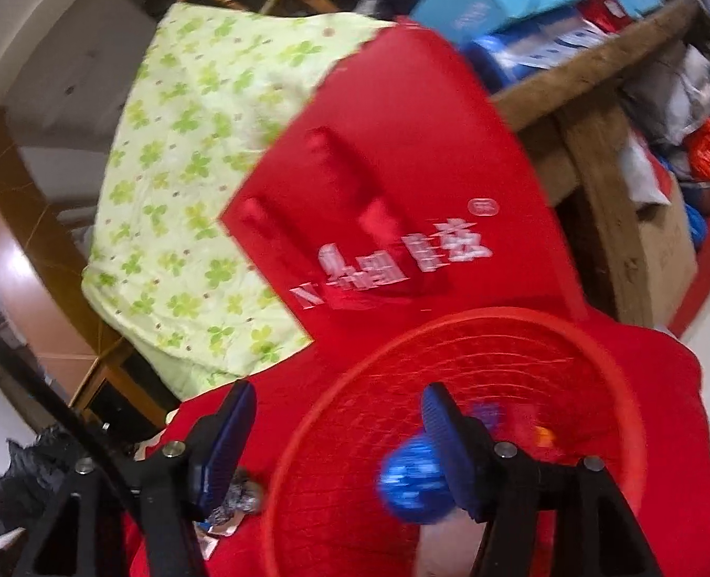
Operator: From where this photo was taken, how far away is the crumpled grey foil wad near <242, 499>?
Robot: 36.4 centimetres
Operator: How much depth separates the spot at <382, 44> from the crumpled blue wrapper near <410, 480>?
Robot: 3.4 centimetres
Operator: what is distance of the green clover-print quilt near <184, 165> to the camera
Robot: 98.7 centimetres
Operator: What's the camera depth reading for the spot at <294, 119>?
Robot: 22.9 centimetres
Operator: Tell me how far into the scene the spot at <294, 404> sits, measured from the camera.
Robot: 61.3 centimetres
Operator: How far off is the spot at <332, 562> from whoever took this picture?
Robot: 17.5 centimetres
